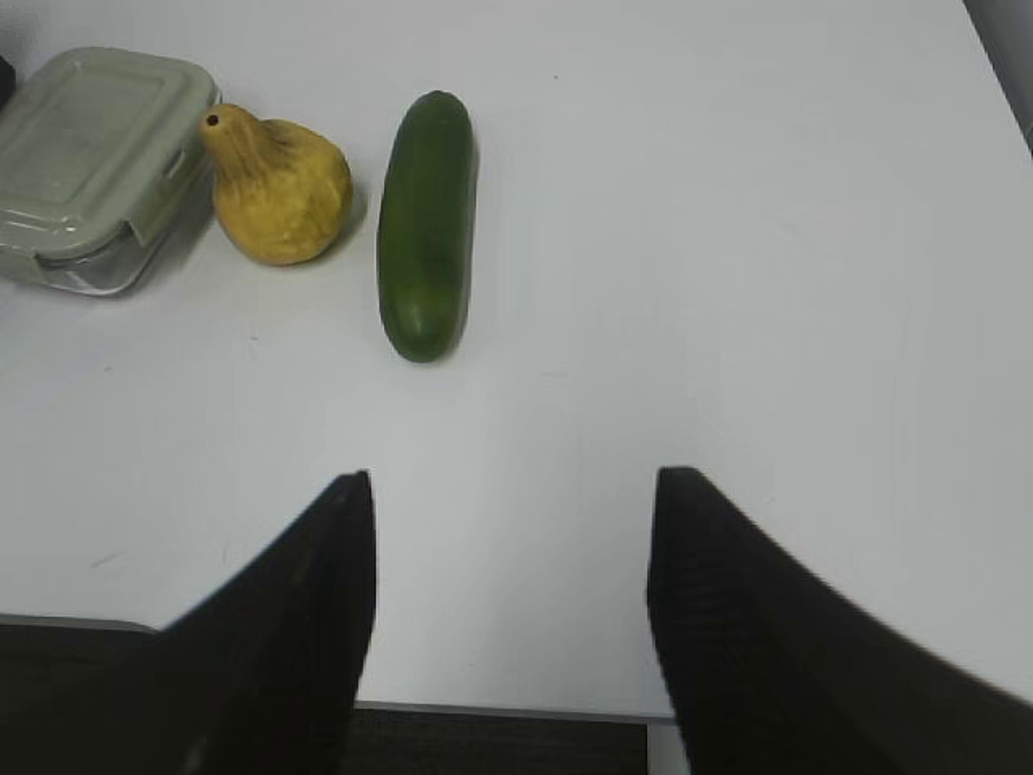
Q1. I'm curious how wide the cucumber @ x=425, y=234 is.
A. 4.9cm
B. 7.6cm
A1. A

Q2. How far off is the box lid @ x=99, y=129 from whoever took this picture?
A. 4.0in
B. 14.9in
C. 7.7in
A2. B

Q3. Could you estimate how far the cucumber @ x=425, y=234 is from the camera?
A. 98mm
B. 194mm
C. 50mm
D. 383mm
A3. D

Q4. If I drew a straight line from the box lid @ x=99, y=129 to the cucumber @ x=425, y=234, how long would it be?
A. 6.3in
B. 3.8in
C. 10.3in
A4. A

